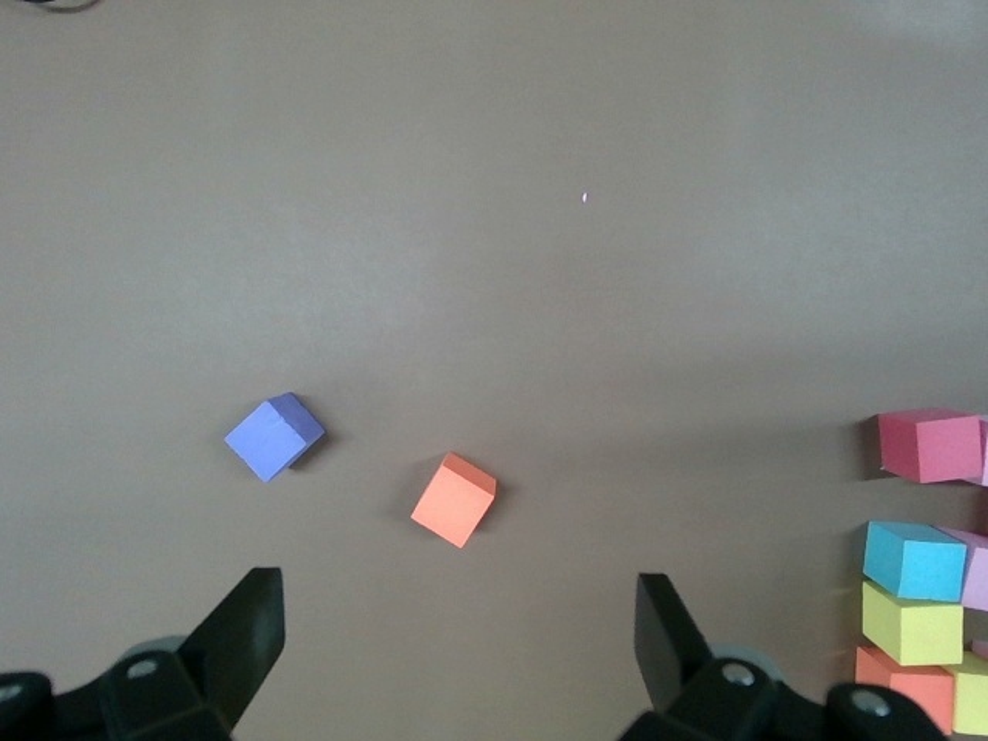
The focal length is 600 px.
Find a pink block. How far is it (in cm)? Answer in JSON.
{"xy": [931, 446], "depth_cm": 56.6}
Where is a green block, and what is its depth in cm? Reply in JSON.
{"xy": [920, 632], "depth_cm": 58.4}
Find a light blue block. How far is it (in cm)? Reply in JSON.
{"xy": [914, 559], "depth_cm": 58.0}
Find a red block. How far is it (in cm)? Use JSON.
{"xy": [928, 686], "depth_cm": 59.3}
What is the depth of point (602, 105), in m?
0.602
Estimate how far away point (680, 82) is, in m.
0.599
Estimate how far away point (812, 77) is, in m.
0.596
